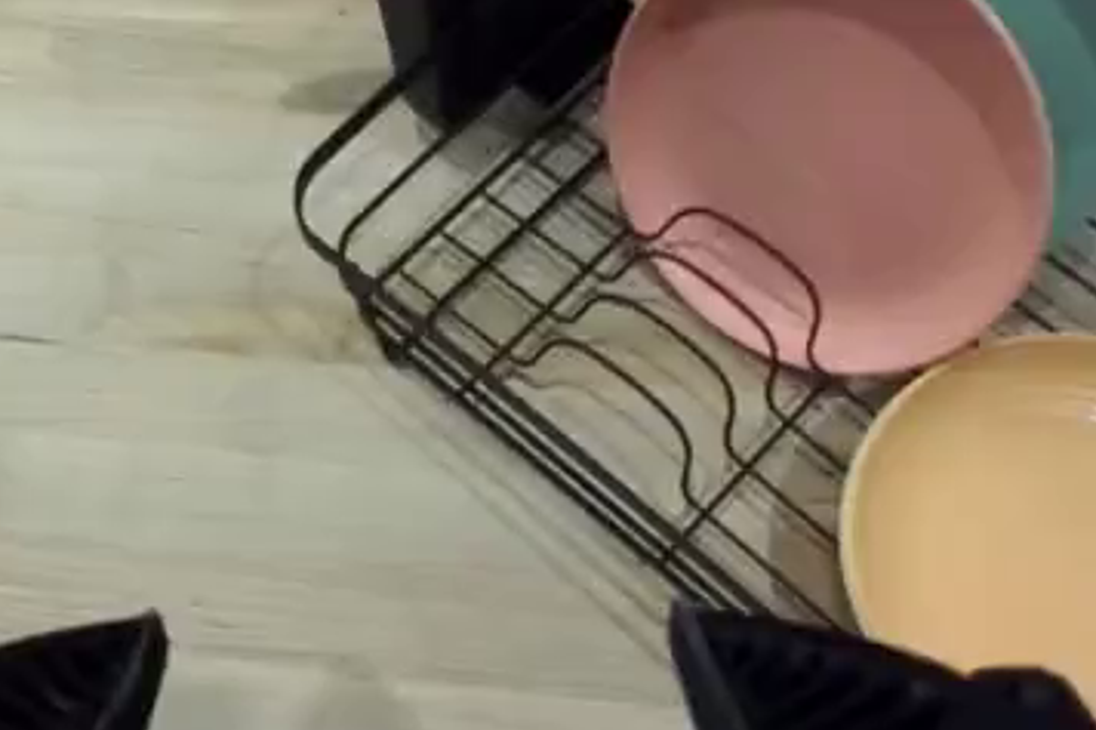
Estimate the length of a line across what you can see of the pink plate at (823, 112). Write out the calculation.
True size ≈ 16.5 cm
Opposite edges: (620, 181), (1048, 181)
Size in pixels = 1048 - 620 = 428 px
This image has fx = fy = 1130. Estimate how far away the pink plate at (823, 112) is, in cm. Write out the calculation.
Depth = focal length × true size / size in pixels = 1130 × 16.5 / 428 = 43.6 cm
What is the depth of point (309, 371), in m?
0.502
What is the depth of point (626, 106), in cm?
45.7
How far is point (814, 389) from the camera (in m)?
0.480
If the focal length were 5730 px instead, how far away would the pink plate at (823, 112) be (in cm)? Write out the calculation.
Depth = focal length × true size / size in pixels = 5730 × 16.5 / 428 = 220.9 cm
